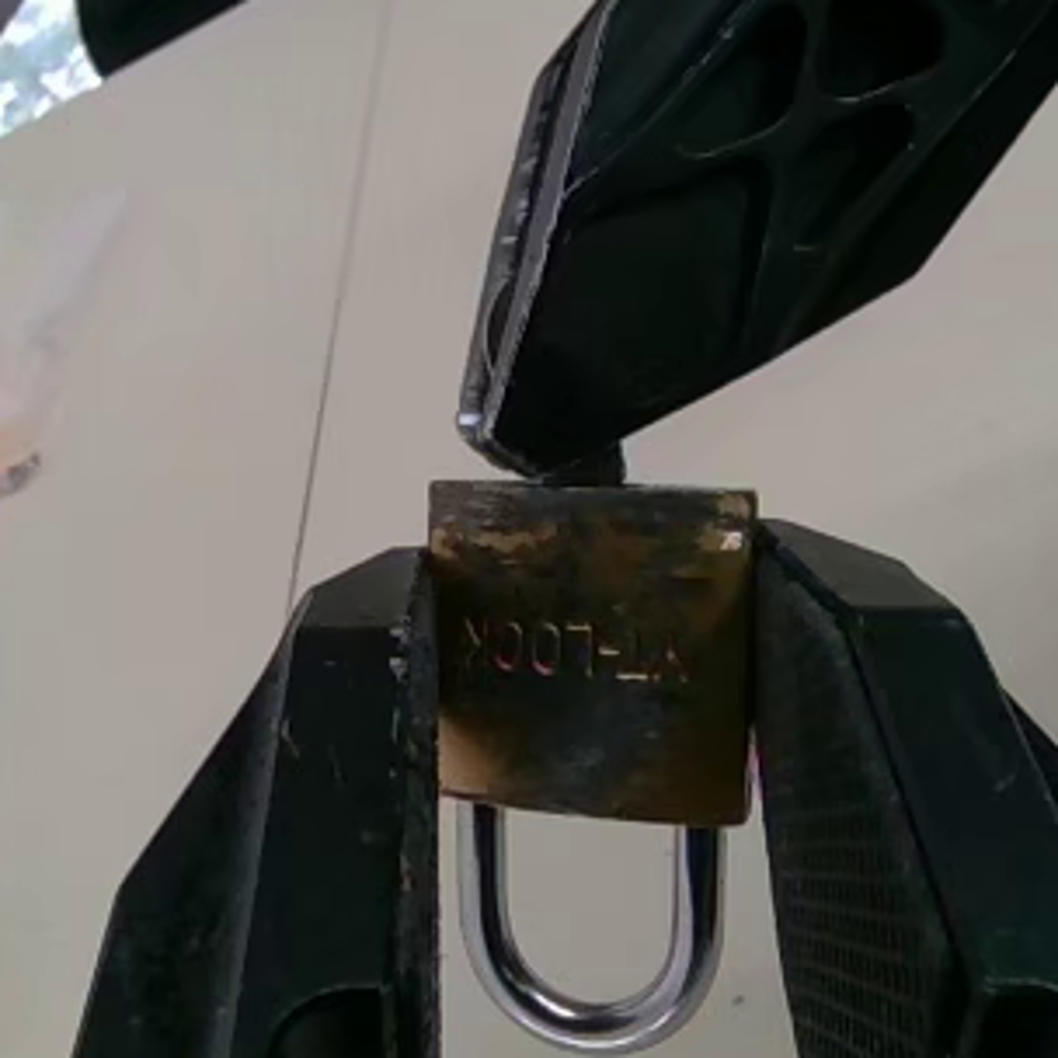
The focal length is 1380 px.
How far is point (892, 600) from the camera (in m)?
0.080
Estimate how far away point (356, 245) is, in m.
0.467
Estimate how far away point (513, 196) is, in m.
0.101
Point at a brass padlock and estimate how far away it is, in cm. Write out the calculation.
Pixel: (593, 607)
Edges: (584, 813), (592, 490)
Span in pixels = sqrt((592 - 584)^2 + (813 - 490)^2) = 323 px
Actual span ≈ 2.4 cm
Distance from the camera = focal length * actual span / span in pixels = 1380 * 2.4 / 323 = 10.3 cm
